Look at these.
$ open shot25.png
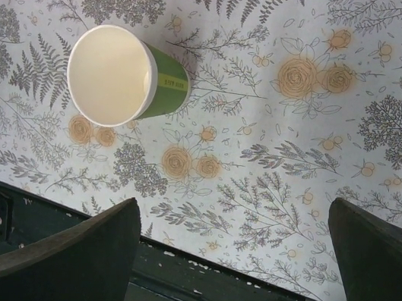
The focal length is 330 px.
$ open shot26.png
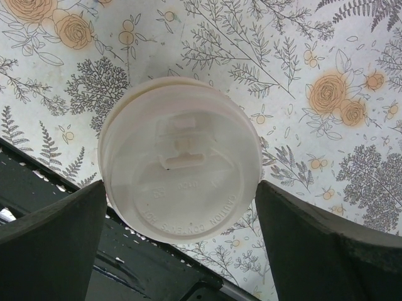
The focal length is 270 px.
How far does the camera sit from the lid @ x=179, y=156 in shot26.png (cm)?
13.0
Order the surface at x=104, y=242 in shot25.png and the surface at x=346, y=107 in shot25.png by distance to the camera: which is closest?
surface at x=104, y=242 in shot25.png
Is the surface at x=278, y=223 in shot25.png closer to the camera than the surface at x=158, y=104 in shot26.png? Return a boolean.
False
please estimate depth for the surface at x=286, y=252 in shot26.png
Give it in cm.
10.9
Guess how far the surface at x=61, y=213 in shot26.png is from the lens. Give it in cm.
9.4
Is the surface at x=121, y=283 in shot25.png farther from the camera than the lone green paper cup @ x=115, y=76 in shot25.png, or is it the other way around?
lone green paper cup @ x=115, y=76 in shot25.png
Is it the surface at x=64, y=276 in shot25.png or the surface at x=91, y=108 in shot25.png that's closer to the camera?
surface at x=64, y=276 in shot25.png
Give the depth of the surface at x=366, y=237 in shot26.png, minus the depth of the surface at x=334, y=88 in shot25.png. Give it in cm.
-25.2
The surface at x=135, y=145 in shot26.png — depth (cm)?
12.4
